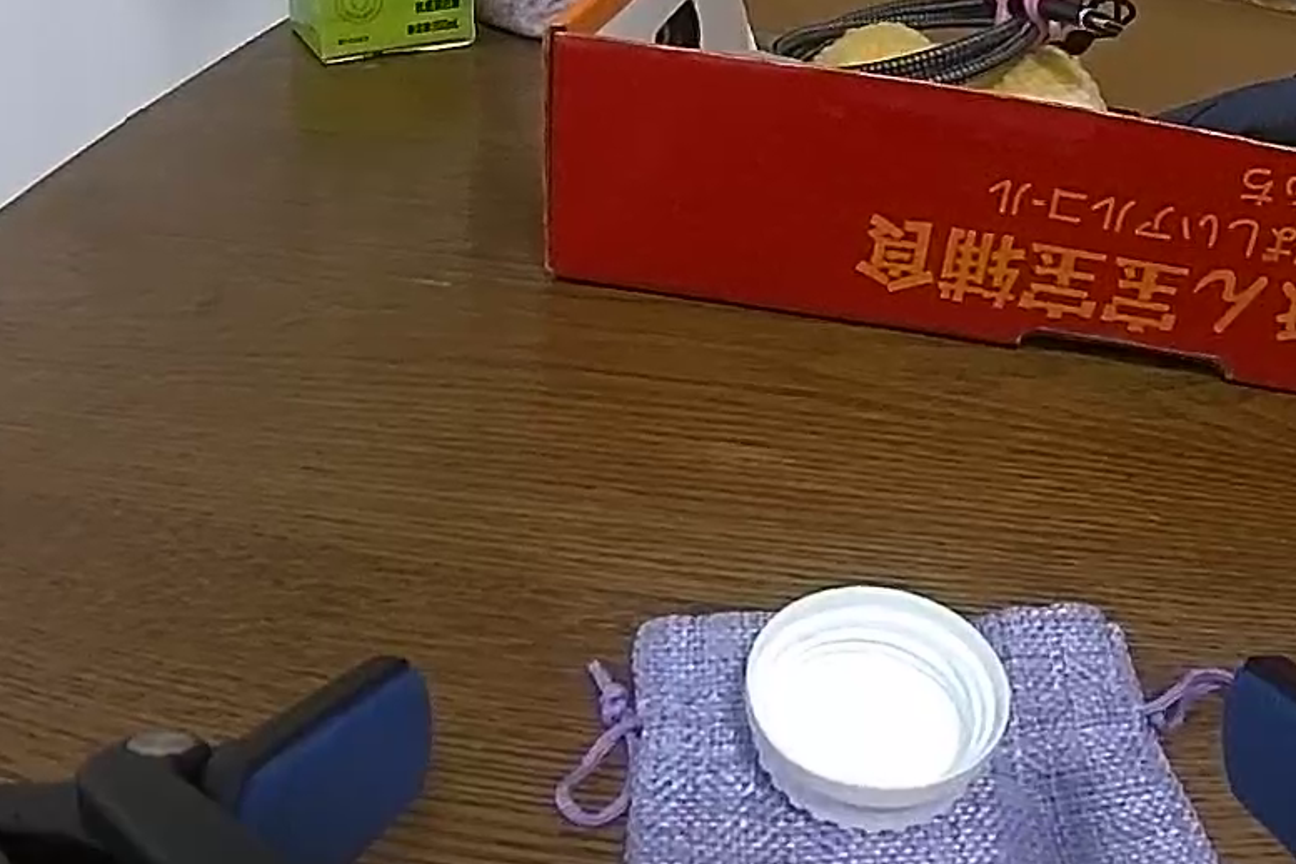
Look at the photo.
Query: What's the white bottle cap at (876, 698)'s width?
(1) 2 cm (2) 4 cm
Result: (2) 4 cm
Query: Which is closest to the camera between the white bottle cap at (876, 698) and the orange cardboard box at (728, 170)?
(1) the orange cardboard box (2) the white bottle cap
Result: (2) the white bottle cap
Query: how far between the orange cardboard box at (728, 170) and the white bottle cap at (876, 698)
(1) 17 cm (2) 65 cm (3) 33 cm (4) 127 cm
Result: (1) 17 cm
